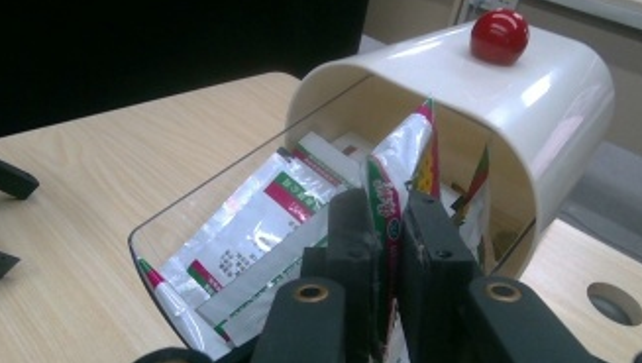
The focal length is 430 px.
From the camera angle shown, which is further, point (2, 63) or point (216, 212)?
point (2, 63)

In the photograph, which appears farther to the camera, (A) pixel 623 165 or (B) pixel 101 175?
(A) pixel 623 165

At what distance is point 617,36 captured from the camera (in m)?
1.261

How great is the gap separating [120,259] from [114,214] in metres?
0.057

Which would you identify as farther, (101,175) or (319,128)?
(101,175)

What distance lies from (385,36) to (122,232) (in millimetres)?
1654

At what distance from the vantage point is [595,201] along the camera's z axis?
1649mm

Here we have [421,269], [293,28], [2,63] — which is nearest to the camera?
[421,269]

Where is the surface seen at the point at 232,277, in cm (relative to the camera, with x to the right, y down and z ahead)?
(-3.8, 4.2, 18.6)

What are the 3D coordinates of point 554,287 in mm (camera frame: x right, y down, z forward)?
(215, 97, 377)

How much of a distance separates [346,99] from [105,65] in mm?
862

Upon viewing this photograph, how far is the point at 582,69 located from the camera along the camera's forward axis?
0.703 feet

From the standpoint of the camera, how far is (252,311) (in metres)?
0.141

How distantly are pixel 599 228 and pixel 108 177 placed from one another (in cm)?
164.8

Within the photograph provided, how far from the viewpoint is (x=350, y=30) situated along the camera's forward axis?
1522mm

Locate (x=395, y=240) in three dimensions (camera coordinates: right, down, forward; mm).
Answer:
(17, 13, 94)

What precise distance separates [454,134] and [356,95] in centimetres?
5.9

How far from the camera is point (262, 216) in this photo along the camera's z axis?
0.648 feet

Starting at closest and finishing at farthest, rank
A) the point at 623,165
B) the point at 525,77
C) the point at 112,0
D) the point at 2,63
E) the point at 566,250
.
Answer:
the point at 525,77 → the point at 566,250 → the point at 2,63 → the point at 112,0 → the point at 623,165

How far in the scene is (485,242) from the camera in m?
0.169

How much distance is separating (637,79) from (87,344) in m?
1.550

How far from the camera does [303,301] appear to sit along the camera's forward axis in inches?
2.69

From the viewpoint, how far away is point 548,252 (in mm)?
417
